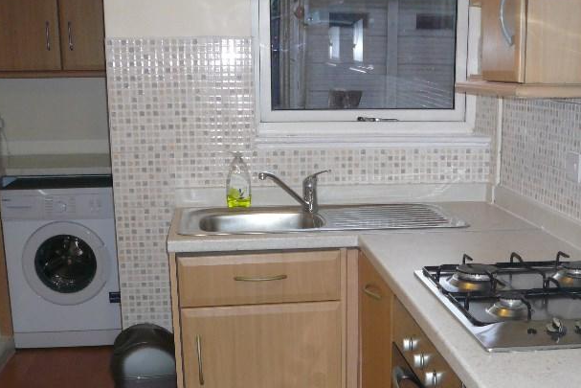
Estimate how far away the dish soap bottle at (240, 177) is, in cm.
280.9
